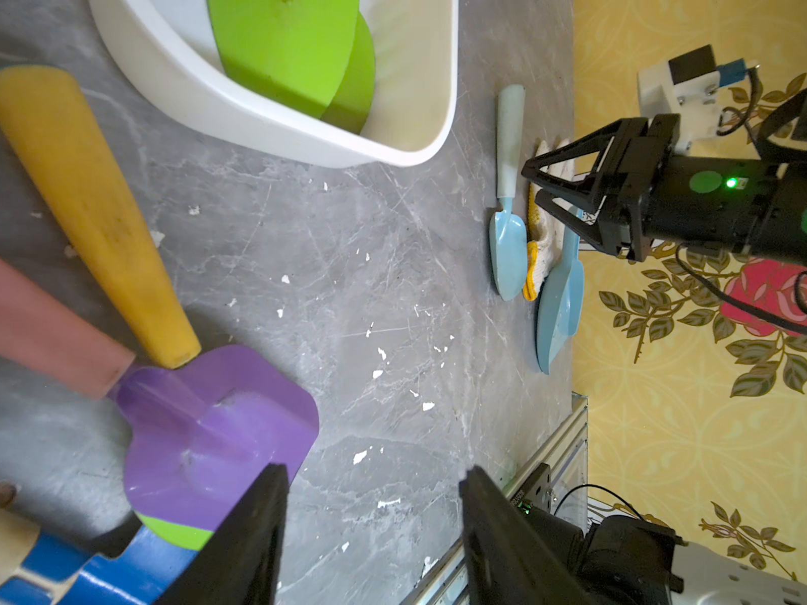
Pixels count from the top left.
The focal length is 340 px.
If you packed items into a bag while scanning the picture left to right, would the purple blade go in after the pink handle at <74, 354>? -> Yes
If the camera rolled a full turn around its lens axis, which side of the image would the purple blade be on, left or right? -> Left
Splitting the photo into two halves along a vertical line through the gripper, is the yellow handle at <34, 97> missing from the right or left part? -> Right
